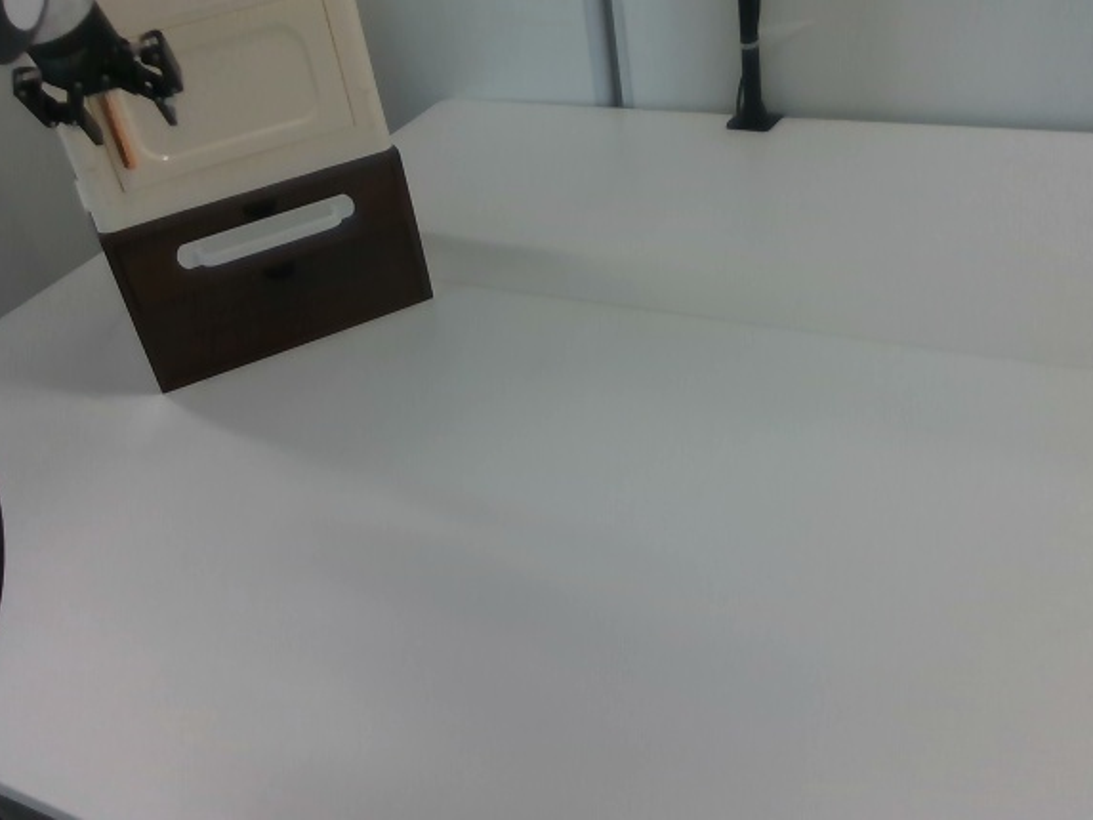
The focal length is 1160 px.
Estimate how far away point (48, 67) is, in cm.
101.8
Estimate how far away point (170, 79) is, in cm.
109.6
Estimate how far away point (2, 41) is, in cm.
85.8
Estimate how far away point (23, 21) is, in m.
0.87
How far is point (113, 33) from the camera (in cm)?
104.2
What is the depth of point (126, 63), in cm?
106.6
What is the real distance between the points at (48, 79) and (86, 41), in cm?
7.9
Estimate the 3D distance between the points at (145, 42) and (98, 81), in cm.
5.9
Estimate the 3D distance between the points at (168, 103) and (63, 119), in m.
0.10
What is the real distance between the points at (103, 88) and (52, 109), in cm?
6.2
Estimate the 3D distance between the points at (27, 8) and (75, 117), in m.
0.25
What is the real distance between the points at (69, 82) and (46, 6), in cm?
12.7
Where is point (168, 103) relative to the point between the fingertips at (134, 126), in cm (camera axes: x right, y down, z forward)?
4.3, -1.7, -2.5
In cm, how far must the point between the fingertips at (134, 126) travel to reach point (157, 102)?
5.3
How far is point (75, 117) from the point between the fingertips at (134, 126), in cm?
6.2
